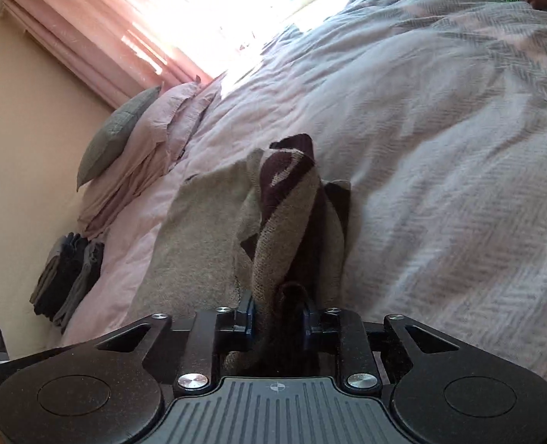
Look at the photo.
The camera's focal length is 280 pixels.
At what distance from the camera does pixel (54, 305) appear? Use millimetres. 741 millimetres
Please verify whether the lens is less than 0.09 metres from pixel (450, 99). no
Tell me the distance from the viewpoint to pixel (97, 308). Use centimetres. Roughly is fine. 50 centimetres
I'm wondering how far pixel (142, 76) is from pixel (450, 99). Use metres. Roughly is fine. 2.01 metres
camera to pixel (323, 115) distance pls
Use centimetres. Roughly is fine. 30 centimetres
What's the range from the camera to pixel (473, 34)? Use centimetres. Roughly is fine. 21 centimetres
